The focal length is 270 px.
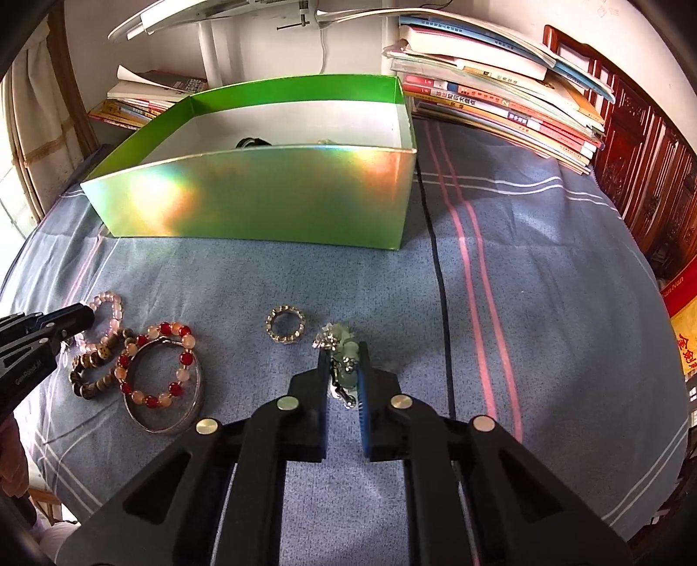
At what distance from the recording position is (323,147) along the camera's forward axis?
0.381ft

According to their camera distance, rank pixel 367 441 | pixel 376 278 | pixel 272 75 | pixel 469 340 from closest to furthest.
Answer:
1. pixel 367 441
2. pixel 469 340
3. pixel 376 278
4. pixel 272 75

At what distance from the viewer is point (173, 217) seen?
0.167 meters

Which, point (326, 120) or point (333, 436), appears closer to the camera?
point (333, 436)

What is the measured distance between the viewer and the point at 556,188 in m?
0.200

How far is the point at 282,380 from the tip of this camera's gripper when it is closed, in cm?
3.5

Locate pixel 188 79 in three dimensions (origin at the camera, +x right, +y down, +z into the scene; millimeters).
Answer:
(-336, -438, 377)

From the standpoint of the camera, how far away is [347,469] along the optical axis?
0.100 m

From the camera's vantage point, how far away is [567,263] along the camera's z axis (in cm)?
16.4

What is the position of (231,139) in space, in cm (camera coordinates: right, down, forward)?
(-14.6, -18.7, 29.0)

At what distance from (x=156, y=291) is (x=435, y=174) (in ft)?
0.835

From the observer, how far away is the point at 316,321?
0.146m

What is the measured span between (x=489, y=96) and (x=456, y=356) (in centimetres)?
29.7

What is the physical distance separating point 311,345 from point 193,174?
0.401ft

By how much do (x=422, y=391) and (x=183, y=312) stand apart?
149 millimetres

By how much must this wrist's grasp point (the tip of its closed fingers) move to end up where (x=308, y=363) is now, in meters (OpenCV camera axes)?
(-0.020, 0.004, 0.003)

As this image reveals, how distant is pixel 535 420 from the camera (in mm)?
103

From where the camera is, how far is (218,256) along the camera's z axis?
175 mm

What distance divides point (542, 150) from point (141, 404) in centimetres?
48.8

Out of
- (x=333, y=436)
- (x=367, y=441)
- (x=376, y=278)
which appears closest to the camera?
(x=367, y=441)

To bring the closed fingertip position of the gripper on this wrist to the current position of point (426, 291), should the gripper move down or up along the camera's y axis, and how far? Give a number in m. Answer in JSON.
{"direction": "up", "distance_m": 0.032}

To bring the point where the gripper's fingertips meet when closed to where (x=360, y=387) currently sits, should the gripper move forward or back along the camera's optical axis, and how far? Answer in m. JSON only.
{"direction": "back", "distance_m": 0.038}

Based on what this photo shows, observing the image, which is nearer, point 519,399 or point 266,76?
point 519,399

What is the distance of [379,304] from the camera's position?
0.150 metres

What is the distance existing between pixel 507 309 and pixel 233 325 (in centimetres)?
16.6

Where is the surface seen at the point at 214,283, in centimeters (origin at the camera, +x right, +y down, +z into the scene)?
(-8.6, 0.0, 16.2)

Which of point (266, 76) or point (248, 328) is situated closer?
point (248, 328)
